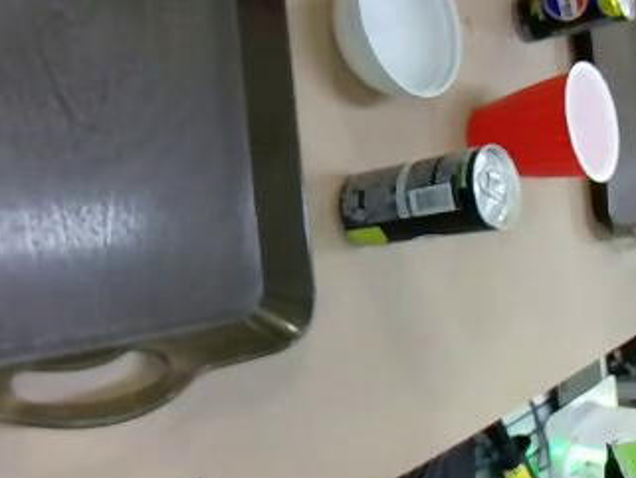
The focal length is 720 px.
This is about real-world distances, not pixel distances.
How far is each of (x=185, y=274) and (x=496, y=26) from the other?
0.430 m

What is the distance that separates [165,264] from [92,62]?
0.117m

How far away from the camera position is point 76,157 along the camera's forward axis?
0.356m

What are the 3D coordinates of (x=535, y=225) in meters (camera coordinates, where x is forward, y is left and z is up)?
(0.699, -0.219, 0.013)

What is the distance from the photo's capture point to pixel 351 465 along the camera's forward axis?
49.3 cm

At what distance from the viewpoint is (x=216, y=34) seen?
42.3cm

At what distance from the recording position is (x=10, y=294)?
327 millimetres

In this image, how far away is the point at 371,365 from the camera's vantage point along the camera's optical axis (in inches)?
20.37

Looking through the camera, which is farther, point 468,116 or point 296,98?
point 468,116

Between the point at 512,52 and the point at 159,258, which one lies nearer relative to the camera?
the point at 159,258

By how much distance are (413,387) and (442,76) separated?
0.240m

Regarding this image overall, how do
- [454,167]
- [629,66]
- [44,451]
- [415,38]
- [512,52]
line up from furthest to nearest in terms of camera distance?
[629,66]
[512,52]
[415,38]
[454,167]
[44,451]

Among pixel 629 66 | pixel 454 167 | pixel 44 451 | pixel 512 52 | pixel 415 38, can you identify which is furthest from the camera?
pixel 629 66

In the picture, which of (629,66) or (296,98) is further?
(629,66)

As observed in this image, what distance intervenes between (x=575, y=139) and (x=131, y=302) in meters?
0.346

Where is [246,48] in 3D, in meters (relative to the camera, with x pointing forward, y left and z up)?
(0.434, 0.045, 0.117)

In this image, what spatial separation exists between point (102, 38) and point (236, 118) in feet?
0.329

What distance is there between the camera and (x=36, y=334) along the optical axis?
13.24 inches

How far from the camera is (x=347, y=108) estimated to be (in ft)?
1.668

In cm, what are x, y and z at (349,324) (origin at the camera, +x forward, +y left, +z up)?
(50.2, -2.2, -6.0)

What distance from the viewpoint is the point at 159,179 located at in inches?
15.45

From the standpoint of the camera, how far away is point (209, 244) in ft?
1.367

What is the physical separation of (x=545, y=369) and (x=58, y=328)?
512 mm
